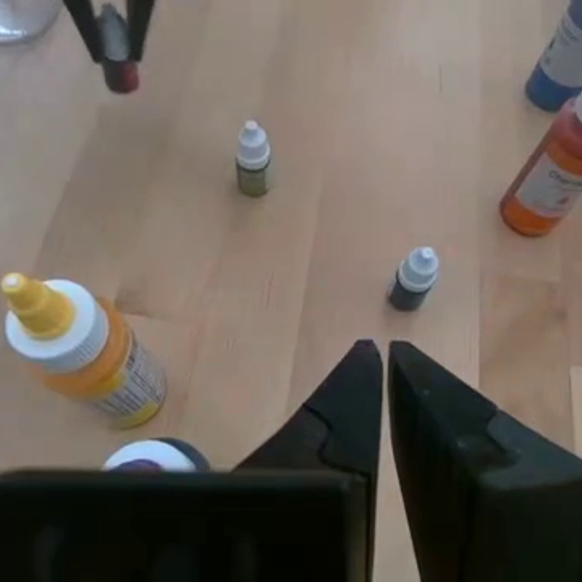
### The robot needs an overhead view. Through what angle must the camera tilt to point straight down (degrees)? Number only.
25

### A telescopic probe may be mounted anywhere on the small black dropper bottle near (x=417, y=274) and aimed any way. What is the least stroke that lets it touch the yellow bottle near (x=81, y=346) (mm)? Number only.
115

